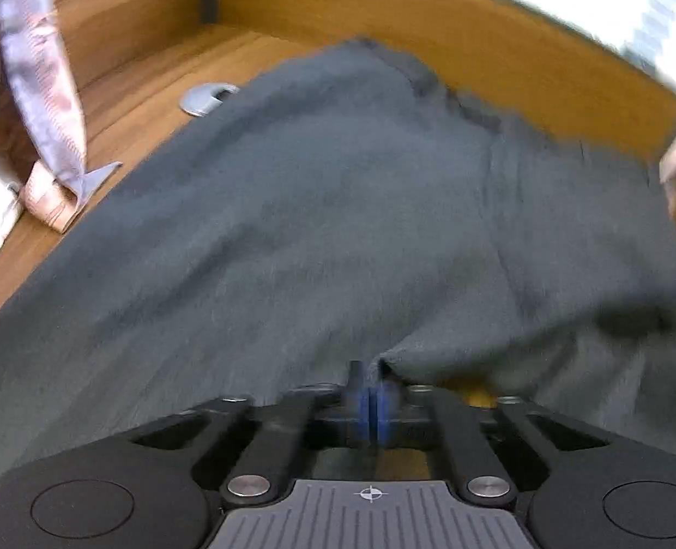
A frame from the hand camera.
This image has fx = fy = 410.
Is the point at (479, 360) nearer the camera than the point at (602, 119), or is it the reverse? Tell me briefly.
Answer:
Going with the point at (479, 360).
If I'm looking through this camera, how far away is the point at (649, 149)? Give it in mm. Roughly is fine. Answer in a sentence.
Answer:
It's roughly 339 millimeters from the lens.
Which sits further from the lens, the point at (400, 171) or the point at (138, 13)? Answer in a sentence.
Answer:
I'd go with the point at (138, 13).
Between the point at (220, 325) and the point at (190, 175), which is further from where the shot was taken? Answer in a sentence.
Answer:
The point at (190, 175) is further away.
Measure the point at (138, 13) to the point at (479, 360), straight line. Give it in mm. Roughly is fine. Tell me briefly.
Answer:
Approximately 457 millimeters.
